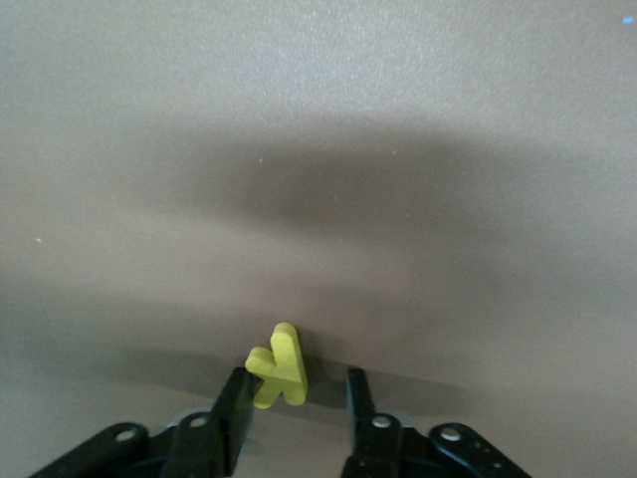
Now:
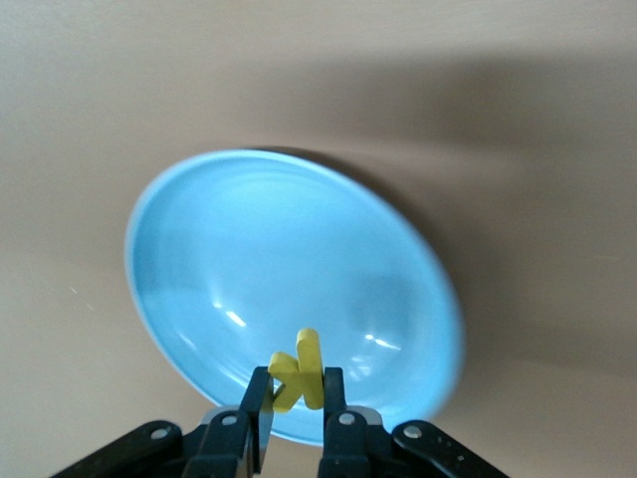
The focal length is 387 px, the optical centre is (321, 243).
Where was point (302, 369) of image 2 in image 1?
moved
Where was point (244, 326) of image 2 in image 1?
out of view
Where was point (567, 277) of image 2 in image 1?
[11, 270]
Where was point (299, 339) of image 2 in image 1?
moved
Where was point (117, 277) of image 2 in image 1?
out of view
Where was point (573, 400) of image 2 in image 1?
[69, 428]
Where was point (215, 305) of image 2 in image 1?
out of view
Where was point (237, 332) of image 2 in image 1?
out of view
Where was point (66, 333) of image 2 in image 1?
out of view
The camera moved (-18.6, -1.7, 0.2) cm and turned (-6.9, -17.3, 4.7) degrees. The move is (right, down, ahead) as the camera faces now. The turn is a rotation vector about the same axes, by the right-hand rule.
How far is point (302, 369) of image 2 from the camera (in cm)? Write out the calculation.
Match in image 1: it moved, so can't triangulate
Estimated depth ≈ 14.9 cm
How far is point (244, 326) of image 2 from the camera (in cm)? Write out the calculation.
Match in image 1: out of view, so can't triangulate
Estimated depth ≈ 25.2 cm
